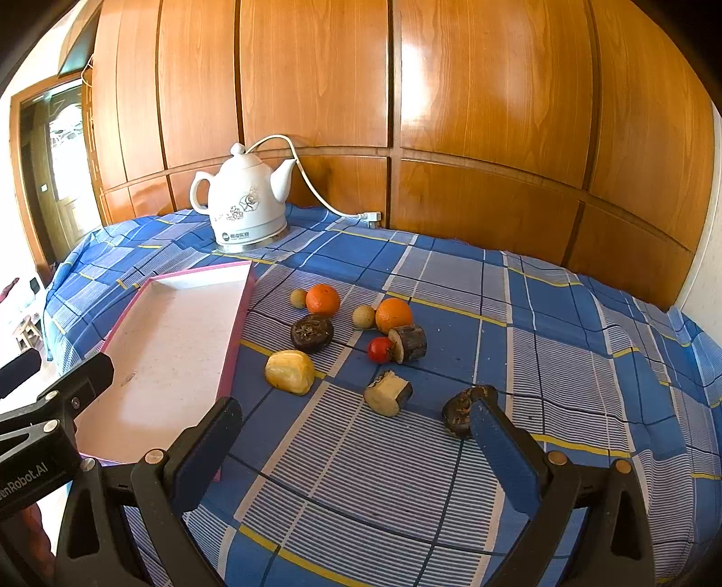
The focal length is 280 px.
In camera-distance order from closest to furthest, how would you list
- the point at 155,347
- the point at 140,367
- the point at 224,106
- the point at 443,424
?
the point at 443,424 < the point at 140,367 < the point at 155,347 < the point at 224,106

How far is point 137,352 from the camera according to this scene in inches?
10.44

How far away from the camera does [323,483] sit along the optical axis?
0.174 meters

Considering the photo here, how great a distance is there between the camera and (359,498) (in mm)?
166

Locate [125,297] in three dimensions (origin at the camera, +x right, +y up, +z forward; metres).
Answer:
(-0.381, 0.031, 0.343)

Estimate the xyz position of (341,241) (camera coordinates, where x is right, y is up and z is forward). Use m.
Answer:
(-0.025, 0.132, 0.482)

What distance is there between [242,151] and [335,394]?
0.451m

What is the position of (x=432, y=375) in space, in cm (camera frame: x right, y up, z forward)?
(7.5, -5.8, 25.9)

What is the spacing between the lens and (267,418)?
217mm

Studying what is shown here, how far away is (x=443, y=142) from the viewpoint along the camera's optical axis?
1.356 feet

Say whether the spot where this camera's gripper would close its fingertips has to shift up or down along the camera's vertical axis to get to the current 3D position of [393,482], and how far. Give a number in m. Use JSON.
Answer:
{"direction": "down", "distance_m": 0.086}

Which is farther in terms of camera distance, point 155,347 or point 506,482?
point 155,347

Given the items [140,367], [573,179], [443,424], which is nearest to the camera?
[443,424]

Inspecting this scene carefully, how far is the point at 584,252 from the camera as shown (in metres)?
0.410

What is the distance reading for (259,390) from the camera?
23.9 centimetres

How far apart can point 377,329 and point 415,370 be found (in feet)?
0.224

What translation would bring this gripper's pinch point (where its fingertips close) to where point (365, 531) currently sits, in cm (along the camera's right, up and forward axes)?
(0.6, -10.9, 1.6)

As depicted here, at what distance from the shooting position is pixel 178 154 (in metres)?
0.628

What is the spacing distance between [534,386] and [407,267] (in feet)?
0.843

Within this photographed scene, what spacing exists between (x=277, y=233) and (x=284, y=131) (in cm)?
25.5

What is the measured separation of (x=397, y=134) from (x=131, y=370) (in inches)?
22.47

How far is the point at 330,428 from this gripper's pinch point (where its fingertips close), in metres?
0.103

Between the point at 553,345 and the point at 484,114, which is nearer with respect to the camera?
the point at 553,345

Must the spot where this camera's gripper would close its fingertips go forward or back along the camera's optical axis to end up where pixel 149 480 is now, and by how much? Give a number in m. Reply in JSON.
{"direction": "back", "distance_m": 0.080}

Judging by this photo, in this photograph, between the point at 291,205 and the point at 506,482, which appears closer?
the point at 506,482

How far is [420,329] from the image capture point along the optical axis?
0.261 m

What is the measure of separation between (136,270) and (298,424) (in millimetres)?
479
